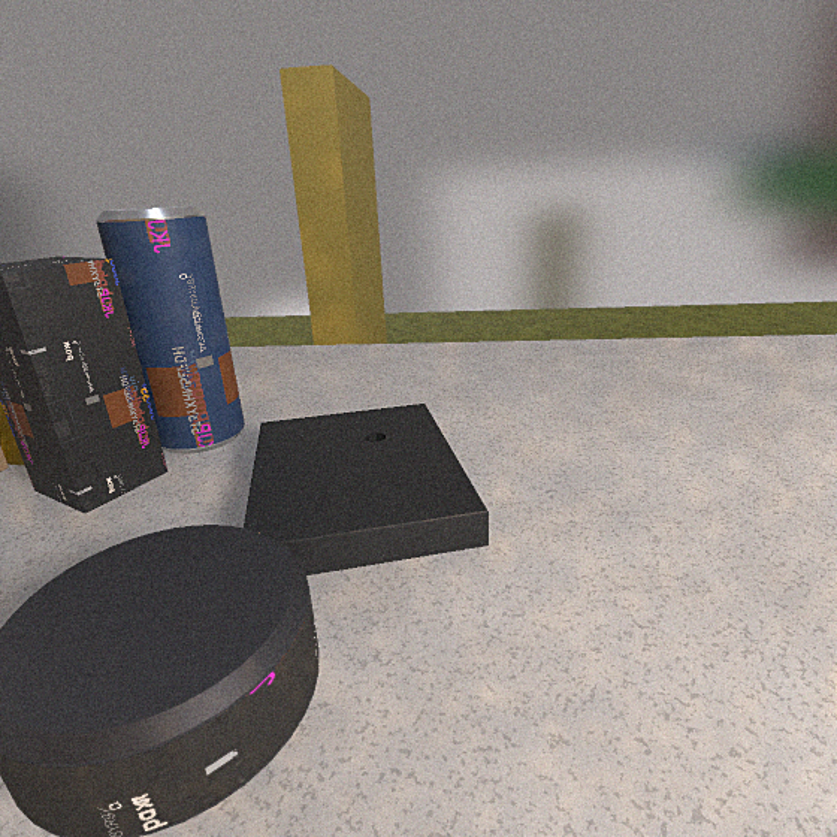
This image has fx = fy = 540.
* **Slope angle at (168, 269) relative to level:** 90°
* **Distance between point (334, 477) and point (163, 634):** 5 in
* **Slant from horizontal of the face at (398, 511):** 0°
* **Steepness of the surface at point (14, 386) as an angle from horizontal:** 90°
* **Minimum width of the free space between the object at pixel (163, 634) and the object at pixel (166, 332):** 5 in
